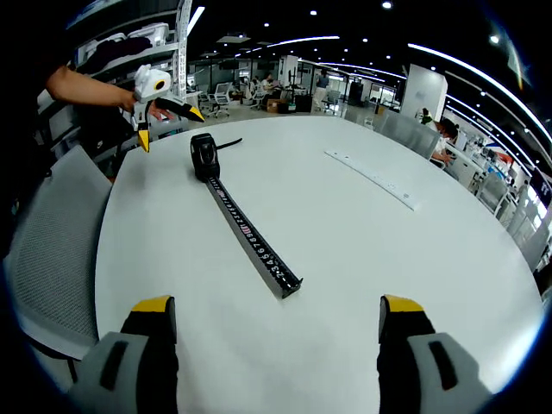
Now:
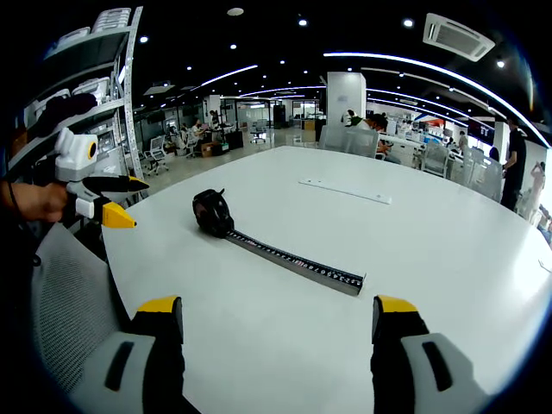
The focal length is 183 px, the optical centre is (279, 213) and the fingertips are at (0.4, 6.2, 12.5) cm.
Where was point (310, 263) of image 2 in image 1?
[255, 235]
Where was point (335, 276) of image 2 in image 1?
[269, 262]
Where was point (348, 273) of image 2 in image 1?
[286, 267]
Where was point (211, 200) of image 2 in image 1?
[199, 143]
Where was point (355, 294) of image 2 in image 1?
[279, 296]
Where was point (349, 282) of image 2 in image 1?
[280, 278]
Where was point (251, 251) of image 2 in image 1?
[216, 202]
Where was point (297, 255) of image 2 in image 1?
[250, 221]
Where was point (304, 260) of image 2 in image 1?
[253, 228]
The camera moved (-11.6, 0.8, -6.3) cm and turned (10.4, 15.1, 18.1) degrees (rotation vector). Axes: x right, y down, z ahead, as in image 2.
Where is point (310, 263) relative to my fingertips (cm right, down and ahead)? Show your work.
Same point in image 1: (255, 235)
Lens distortion: small
Without the rotation = (255, 235) rotated by (-10.4, -15.1, -18.1) degrees = (216, 288)
Disparity in x = 216 - 310 = -94 px
Pixels from centre = 216 - 279 = -63 px
Depth = (focal length * move right - pixels from centre * move ahead) / disparity = (183 * (-11.6) - (-63) * (-6.3)) / (-94) = (-2122.8 - 396.9) / (-94) = -2519.7 / (-94) = 26.8 cm
Right of the camera ≈ 4.7 cm
Down from the camera ≈ 7.6 cm
From the fingertips = (right, down, depth) - fingertips = (4.7, 7.6, 26.8) - (0.4, 6.2, 12.5) = (4.3, 1.4, 14.3) cm
Is that point where the fingertips would close? no
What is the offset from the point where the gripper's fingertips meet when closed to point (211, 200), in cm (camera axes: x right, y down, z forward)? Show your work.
Same point in image 1: (199, 143)
Lens distortion: too large to triangulate
Depth ≈ 32.6 cm
Right of the camera ≈ -12.6 cm
Down from the camera ≈ -2.4 cm
From the fingertips = (right, down, depth) - fingertips = (-12.6, -2.4, 32.6) - (0.4, 6.2, 12.5) = (-13.0, -8.6, 20.1) cm
Is that point where the fingertips would close? no
